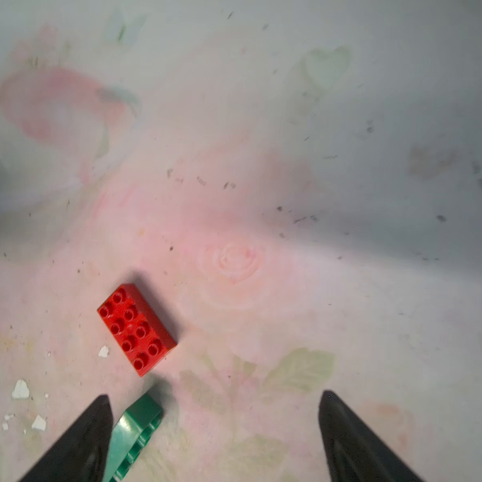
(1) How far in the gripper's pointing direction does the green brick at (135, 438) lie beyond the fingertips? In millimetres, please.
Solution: 58 millimetres.
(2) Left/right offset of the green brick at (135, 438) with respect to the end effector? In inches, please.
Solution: 2.2 inches left.
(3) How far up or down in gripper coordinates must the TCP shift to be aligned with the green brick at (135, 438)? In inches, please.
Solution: 4.6 inches down.
